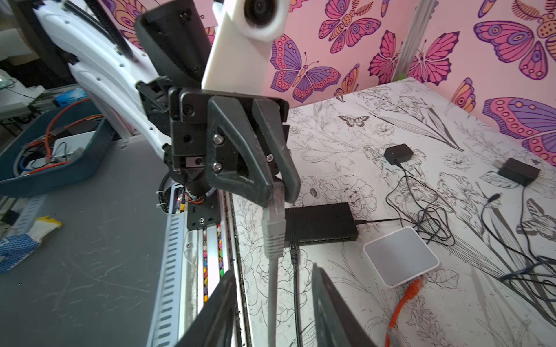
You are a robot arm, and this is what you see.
Question: A robot must reject the incorrect claim about distance to the camera. Which does it reject: the grey Ethernet plug is nearer or the black network switch is nearer?
[A] the grey Ethernet plug is nearer [B] the black network switch is nearer
Answer: B

Question: If the only one of the grey Ethernet plug and the black network switch left unmoved is the one nearest the lens, is the black network switch left unmoved?
[A] no [B] yes
Answer: A

